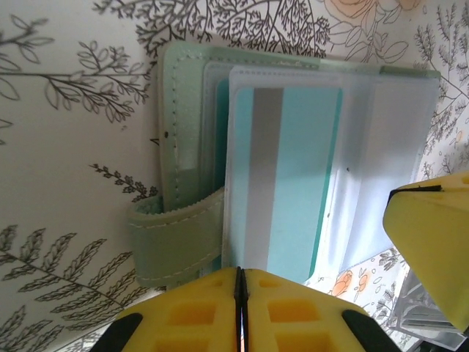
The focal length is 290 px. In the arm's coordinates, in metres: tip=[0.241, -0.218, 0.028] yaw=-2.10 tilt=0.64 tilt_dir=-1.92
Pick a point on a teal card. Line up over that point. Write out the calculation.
Teal card: pixel (292, 176)
Where the gripper would land: (217, 258)
Gap right in the image: about 0.026 m
Gap up in the image: about 0.029 m
Image right, in the arm's axes = (cos(yaw), sin(yaw)) = (cos(-2.10), sin(-2.10)) = (-0.505, -0.863)
Image up, in the arm's axes = (-sin(yaw), cos(yaw)) = (0.863, -0.505)
Move = gap right * image right + gap up * image up = 0.026 * (-0.505, -0.863) + 0.029 * (0.863, -0.505) = (0.012, -0.037) m
New position = tip + move = (0.241, -0.218) + (0.012, -0.037) = (0.253, -0.255) m
Distance to move = sqrt(0.012^2 + (-0.037)^2) = 0.039 m
Already lined up (within 0.02 m)? 0.039 >= 0.02, so no
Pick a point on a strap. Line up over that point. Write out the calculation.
Strap: pixel (176, 246)
Where the gripper would land: (217, 258)
Gap right in the image: about -0.020 m
Gap up in the image: about 0.020 m
Image right, in the arm's axes = (cos(yaw), sin(yaw)) = (cos(-2.10), sin(-2.10)) = (-0.505, -0.863)
Image up, in the arm's axes = (-sin(yaw), cos(yaw)) = (0.863, -0.505)
Move = gap right * image right + gap up * image up = -0.020 * (-0.505, -0.863) + 0.020 * (0.863, -0.505) = (0.027, 0.007) m
New position = tip + move = (0.241, -0.218) + (0.027, 0.007) = (0.268, -0.211) m
Distance to move = sqrt(0.027^2 + 0.007^2) = 0.028 m
Already lined up (within 0.02 m)? 0.028 >= 0.02, so no
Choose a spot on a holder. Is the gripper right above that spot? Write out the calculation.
Holder: pixel (183, 146)
Where the gripper would land: (217, 258)
Gap right in the image: about -0.011 m
Gap up in the image: about 0.045 m
Image right, in the arm's axes = (cos(yaw), sin(yaw)) = (cos(-2.10), sin(-2.10)) = (-0.505, -0.863)
Image up, in the arm's axes = (-sin(yaw), cos(yaw)) = (0.863, -0.505)
Move = gap right * image right + gap up * image up = -0.011 * (-0.505, -0.863) + 0.045 * (0.863, -0.505) = (0.044, -0.013) m
New position = tip + move = (0.241, -0.218) + (0.044, -0.013) = (0.285, -0.231) m
Distance to move = sqrt(0.044^2 + (-0.013)^2) = 0.046 m
Lined up (within 0.02 m)? 0.046 >= 0.02, so no
